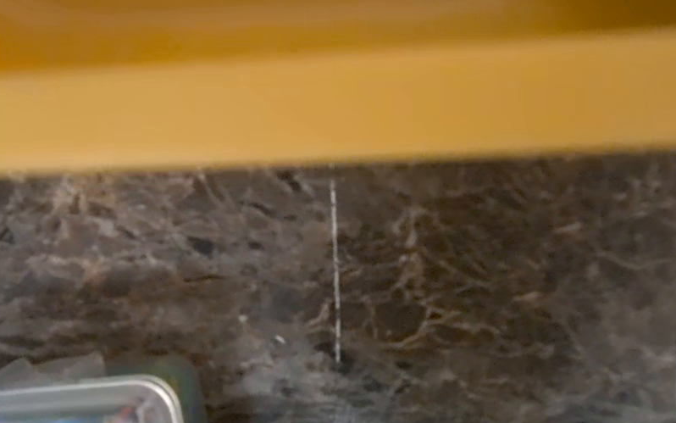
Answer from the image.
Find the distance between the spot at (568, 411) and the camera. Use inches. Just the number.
4.1
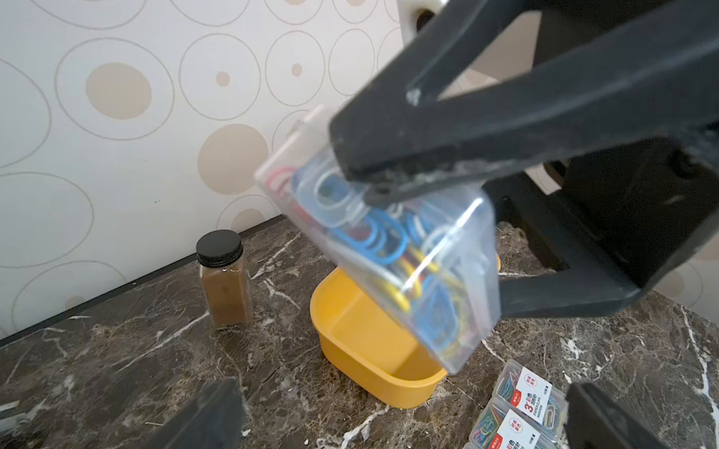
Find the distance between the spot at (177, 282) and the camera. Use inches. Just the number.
18.7
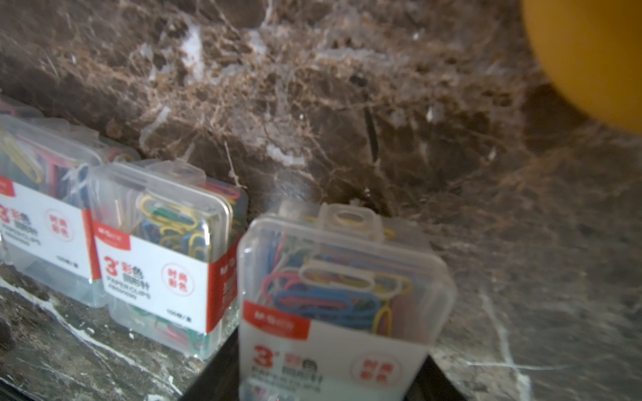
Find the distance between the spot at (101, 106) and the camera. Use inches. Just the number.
3.8
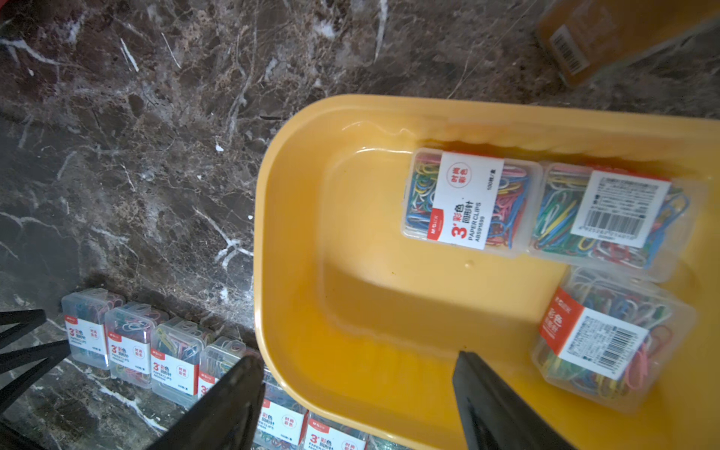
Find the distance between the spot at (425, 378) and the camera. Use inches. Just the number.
6.7
